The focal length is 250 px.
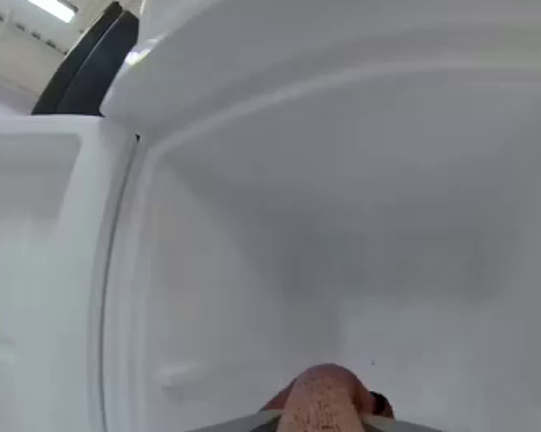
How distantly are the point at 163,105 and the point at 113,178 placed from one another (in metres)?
0.056

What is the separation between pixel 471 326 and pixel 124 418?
270 mm

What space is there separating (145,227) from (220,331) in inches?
3.99

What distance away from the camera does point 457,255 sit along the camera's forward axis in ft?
0.566

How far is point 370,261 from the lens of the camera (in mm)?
215

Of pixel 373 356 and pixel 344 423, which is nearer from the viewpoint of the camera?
pixel 344 423

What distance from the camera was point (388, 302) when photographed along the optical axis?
7.66 inches

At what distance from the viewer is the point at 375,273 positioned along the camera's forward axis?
20.9 cm

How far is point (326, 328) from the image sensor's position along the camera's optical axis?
216 mm

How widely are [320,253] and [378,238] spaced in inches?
2.39

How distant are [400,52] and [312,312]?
0.217 metres

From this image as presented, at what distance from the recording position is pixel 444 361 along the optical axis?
0.149 m

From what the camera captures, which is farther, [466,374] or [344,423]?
[466,374]

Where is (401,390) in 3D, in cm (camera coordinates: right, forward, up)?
(11.1, 15.8, -14.9)

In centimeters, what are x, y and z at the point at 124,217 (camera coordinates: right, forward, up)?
(-9.4, 15.5, 0.2)

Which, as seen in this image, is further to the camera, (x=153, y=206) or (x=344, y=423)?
(x=153, y=206)

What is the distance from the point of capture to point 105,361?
12.3 centimetres

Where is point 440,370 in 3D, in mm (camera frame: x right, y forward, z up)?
(141, 147, -126)

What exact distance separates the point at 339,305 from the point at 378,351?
0.058 m

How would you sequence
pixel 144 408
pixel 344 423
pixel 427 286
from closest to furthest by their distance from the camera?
pixel 344 423
pixel 144 408
pixel 427 286

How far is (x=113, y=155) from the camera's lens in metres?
0.162

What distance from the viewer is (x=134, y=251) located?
151 mm

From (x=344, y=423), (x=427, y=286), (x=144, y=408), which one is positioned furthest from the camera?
(x=427, y=286)
